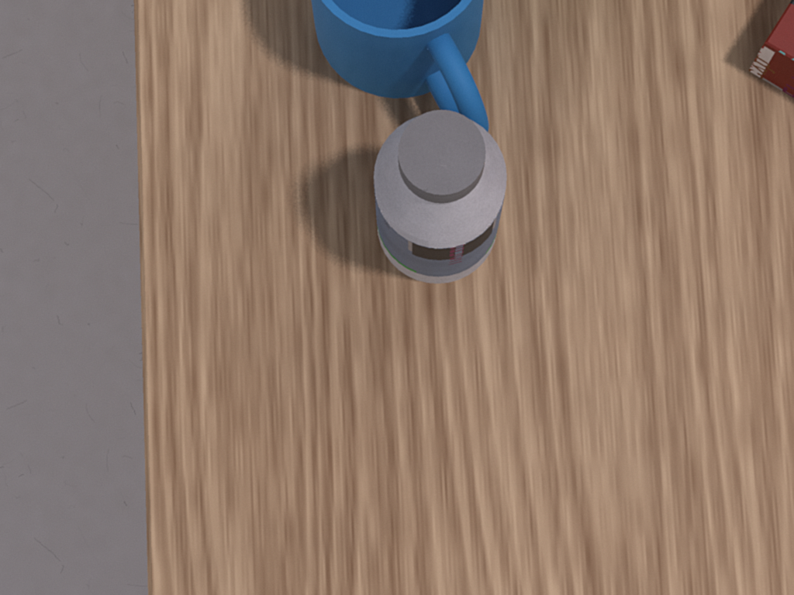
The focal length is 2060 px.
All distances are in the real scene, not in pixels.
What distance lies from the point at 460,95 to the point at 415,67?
0.124 ft

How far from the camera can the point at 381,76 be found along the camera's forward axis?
801 millimetres

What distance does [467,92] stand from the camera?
75.9cm

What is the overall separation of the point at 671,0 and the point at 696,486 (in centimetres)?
19.8

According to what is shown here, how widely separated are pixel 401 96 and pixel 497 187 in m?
0.108

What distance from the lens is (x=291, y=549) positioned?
79.8cm

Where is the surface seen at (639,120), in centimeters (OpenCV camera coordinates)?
(9.7, -7.1, 82.8)

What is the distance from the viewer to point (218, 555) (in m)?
0.798

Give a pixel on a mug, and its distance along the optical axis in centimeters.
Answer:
(405,50), 76.6 centimeters

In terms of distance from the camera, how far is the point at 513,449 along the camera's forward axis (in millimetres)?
805

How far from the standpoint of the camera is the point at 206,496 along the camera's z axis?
80.2 centimetres

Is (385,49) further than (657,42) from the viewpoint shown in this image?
No

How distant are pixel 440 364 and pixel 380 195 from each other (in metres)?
0.100

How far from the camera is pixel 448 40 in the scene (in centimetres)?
76.1

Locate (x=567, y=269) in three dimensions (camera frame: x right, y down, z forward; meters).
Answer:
(0.067, -0.011, 0.817)

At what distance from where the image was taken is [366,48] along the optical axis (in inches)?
30.32

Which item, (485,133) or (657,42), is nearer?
(485,133)

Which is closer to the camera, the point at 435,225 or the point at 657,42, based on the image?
the point at 435,225
